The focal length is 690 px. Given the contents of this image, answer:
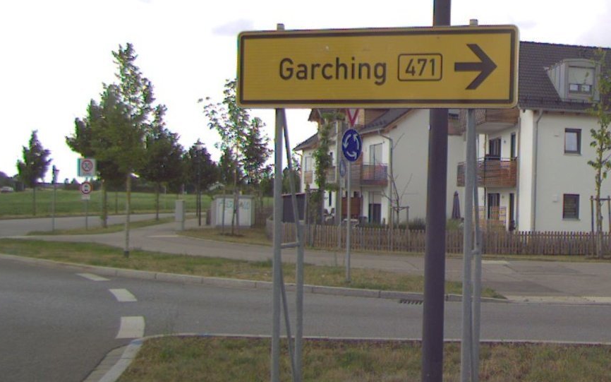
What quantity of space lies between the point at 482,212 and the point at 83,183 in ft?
62.4

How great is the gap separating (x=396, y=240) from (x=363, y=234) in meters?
14.7

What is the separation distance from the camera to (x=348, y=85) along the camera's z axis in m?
4.19

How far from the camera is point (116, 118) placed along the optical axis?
764 inches

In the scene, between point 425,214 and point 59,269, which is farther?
point 425,214

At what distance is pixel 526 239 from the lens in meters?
26.2

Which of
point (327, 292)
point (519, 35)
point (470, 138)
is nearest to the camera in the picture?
point (519, 35)

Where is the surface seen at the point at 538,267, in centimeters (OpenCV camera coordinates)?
(594, 189, 1707)

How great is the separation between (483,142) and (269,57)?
35.4 m

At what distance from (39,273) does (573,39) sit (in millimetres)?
11493

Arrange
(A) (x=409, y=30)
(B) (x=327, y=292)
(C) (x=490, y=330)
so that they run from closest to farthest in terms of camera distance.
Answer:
(A) (x=409, y=30), (C) (x=490, y=330), (B) (x=327, y=292)

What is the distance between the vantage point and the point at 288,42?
14.3 ft

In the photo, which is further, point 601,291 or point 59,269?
point 59,269

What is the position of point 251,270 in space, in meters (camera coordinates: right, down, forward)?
(-1.00, 1.48, 14.01)

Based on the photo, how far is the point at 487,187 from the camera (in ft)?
123

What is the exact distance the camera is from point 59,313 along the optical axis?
9004 mm

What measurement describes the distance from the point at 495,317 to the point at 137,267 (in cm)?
771

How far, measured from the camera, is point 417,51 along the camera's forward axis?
4033mm

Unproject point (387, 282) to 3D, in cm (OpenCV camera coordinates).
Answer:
(144, 153, 1212)

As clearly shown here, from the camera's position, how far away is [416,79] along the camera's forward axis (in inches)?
158

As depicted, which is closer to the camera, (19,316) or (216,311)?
(19,316)

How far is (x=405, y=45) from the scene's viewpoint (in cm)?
404

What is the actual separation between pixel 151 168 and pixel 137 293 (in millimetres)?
38587
